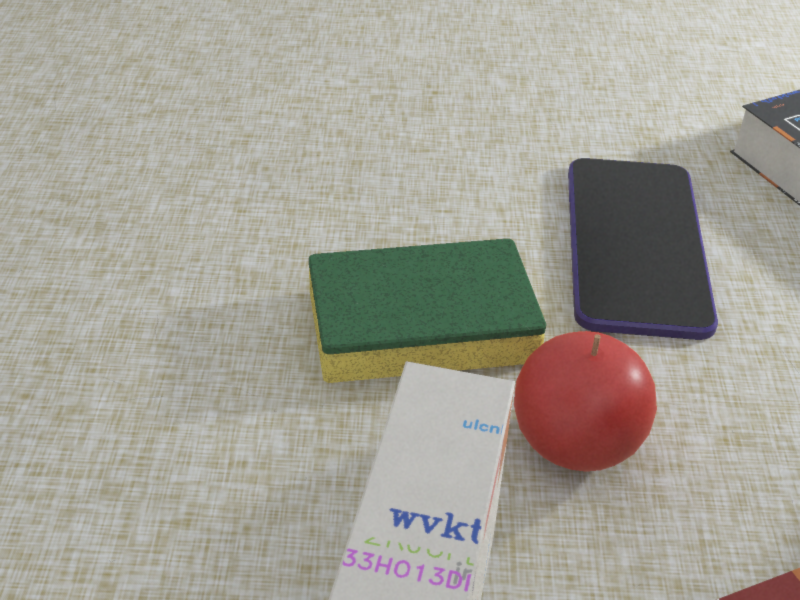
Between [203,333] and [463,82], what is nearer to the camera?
[203,333]

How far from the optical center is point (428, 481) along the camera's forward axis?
1.159 feet

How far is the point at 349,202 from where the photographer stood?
24.71 inches

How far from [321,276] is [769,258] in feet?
0.824

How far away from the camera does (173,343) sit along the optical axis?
1.756 ft

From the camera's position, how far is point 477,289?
53.3 centimetres

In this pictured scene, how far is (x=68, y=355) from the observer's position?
527 millimetres

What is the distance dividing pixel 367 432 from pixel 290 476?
0.042m

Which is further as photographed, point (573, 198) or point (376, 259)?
point (573, 198)

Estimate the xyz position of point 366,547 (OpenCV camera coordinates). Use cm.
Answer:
(-1.0, 7.6, 33.3)

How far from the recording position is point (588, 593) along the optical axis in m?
0.434

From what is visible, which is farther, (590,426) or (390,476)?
(590,426)

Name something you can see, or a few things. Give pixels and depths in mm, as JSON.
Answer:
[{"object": "sponge", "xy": [423, 309], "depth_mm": 521}]

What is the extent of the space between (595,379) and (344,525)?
121mm

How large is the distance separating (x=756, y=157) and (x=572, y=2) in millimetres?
235

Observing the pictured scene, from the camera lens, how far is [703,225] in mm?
620

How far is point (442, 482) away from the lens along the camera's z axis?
0.353 m

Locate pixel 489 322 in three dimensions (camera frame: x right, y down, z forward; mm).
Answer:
(43, 11, 515)
